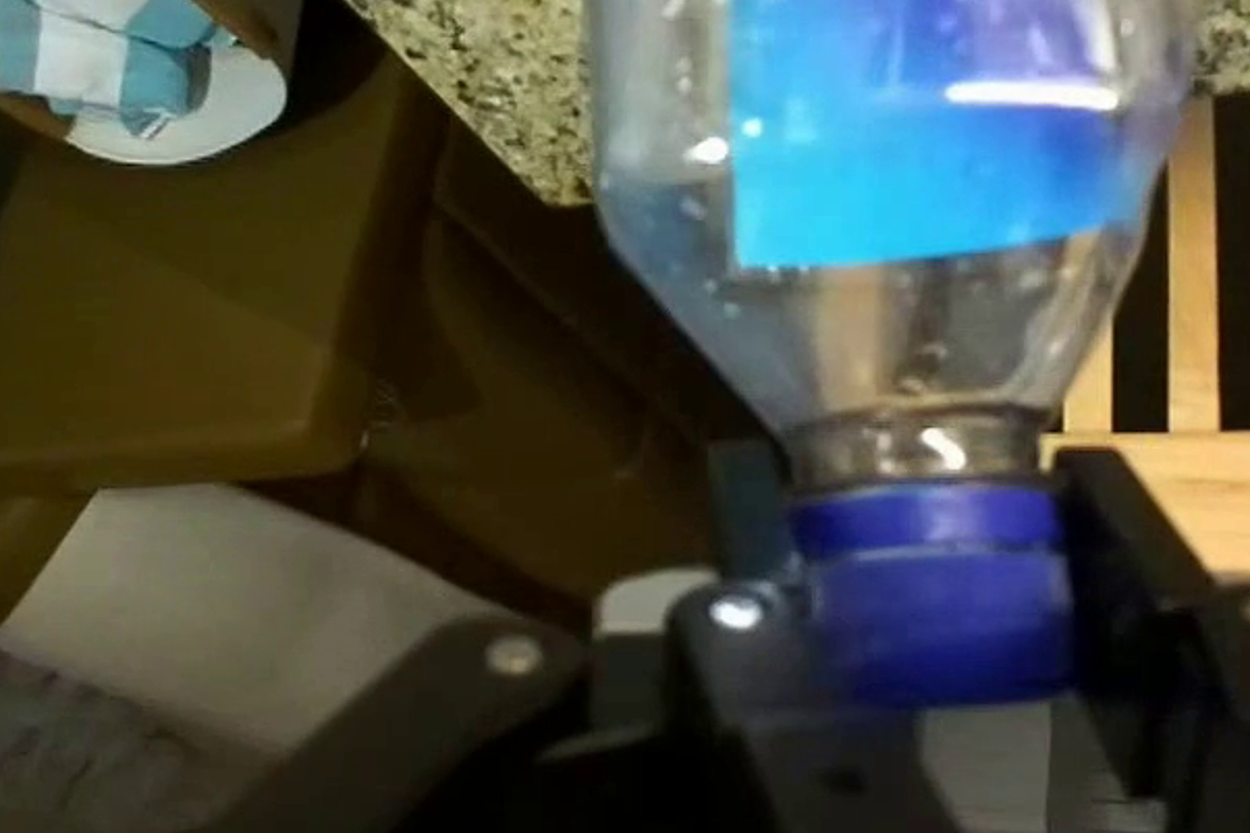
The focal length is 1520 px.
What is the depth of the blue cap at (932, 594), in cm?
15.3
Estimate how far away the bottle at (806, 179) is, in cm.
16.4
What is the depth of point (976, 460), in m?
0.160
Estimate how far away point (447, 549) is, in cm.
248.4
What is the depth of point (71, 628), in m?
2.015
